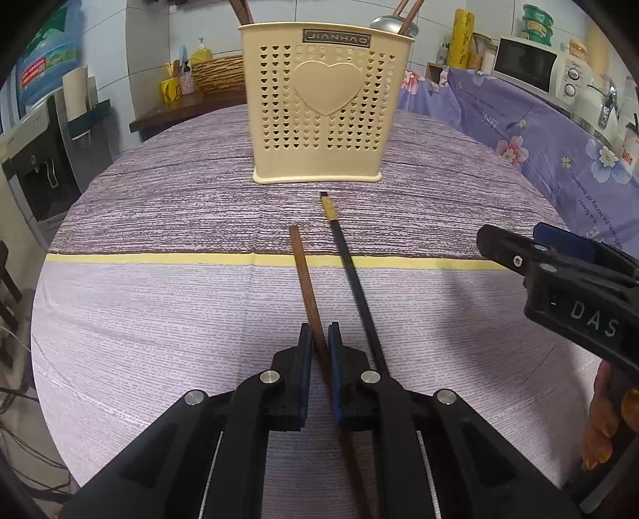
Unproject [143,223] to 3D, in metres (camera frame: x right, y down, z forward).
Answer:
(-0.165, -0.042, 0.183)

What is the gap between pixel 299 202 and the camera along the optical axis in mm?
206

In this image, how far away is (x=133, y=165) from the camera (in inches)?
10.51

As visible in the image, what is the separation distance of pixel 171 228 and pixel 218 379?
0.136 m

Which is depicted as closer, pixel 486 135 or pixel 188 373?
pixel 188 373

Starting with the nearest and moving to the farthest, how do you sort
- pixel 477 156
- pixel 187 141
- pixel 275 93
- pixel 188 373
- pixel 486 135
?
pixel 188 373 → pixel 275 93 → pixel 187 141 → pixel 477 156 → pixel 486 135

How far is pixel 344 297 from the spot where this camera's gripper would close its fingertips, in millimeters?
28

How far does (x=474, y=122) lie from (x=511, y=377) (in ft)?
3.255

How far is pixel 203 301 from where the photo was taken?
0.454 ft

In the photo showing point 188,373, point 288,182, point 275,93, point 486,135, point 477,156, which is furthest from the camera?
point 486,135

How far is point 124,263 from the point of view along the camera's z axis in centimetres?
15.2

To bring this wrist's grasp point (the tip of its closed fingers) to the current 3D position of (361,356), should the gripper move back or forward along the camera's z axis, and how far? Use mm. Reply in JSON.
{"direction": "back", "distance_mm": 38}

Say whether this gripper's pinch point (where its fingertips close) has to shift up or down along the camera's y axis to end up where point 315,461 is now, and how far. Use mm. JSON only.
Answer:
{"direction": "down", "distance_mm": 54}

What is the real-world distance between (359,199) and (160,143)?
0.365m

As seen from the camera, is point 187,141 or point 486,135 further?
point 486,135

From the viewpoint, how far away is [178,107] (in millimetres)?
555

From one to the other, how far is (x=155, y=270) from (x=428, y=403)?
18.2 cm

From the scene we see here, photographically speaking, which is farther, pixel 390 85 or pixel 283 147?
pixel 283 147

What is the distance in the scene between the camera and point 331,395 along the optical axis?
10.8cm

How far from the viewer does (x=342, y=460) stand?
8.7 centimetres

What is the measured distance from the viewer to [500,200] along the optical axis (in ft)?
0.812

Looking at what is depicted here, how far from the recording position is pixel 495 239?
0.344ft

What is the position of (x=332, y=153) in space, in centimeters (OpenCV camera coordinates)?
(1.1, -10.7, 21.2)

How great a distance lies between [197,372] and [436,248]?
186 mm

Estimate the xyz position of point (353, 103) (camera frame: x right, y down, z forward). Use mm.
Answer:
(29, -141, 176)

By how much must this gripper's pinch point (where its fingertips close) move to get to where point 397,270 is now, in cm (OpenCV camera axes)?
(5.4, -3.3, 3.3)

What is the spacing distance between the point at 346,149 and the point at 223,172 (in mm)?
135
